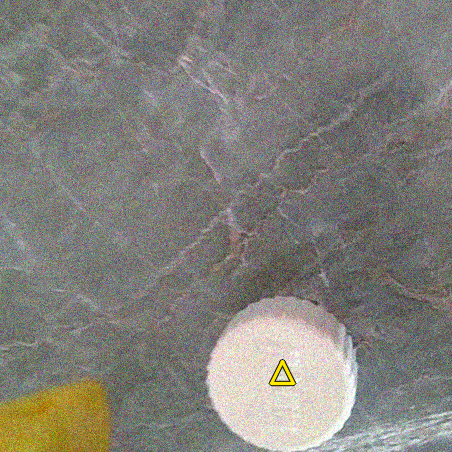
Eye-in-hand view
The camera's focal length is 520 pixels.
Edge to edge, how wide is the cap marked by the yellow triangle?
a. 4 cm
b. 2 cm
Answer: a
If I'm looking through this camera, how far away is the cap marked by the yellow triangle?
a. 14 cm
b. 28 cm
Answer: a
